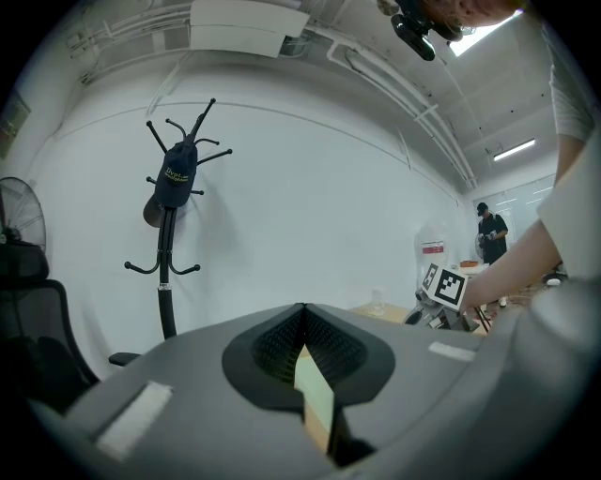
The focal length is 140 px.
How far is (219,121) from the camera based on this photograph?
66.7cm

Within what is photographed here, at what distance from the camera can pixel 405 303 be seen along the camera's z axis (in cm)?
98.5

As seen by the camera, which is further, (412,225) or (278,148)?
(412,225)

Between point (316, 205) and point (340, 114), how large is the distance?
1.061 meters

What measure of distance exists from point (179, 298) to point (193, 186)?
540 mm

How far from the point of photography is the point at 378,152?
1.165m

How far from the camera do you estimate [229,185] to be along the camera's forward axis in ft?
2.131

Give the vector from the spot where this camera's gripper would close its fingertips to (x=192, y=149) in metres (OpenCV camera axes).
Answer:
(-0.383, -0.354, 0.259)

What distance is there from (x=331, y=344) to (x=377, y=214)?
1090 mm

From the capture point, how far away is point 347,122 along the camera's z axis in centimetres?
109.3

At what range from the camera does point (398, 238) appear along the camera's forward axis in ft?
3.447

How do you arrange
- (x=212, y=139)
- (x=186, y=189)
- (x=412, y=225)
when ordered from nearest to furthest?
(x=186, y=189) < (x=212, y=139) < (x=412, y=225)

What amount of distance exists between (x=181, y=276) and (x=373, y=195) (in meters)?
1.294

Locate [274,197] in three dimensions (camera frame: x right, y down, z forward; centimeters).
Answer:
(-14.6, -20.9, 72.5)

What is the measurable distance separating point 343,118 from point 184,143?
134.7 centimetres

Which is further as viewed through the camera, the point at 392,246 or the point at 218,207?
the point at 392,246

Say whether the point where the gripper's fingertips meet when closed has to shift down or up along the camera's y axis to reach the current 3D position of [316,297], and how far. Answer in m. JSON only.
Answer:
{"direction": "down", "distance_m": 0.273}

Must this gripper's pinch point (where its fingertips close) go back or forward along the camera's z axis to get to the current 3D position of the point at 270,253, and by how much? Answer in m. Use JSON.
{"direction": "forward", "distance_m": 0.566}

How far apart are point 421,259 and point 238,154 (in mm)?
1662

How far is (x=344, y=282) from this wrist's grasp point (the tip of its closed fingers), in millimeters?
757

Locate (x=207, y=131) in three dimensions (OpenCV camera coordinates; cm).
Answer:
(-56.6, -62.7, 63.3)

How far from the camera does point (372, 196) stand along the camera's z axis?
3.283ft

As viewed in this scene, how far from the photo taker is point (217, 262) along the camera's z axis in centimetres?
58.1

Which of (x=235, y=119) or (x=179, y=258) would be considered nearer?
(x=179, y=258)

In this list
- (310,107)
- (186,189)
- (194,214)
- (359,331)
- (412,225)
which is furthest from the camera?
(412,225)

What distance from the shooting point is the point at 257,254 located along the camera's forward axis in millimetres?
652

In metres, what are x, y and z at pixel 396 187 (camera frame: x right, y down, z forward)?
(0.893, -0.464, 1.160)
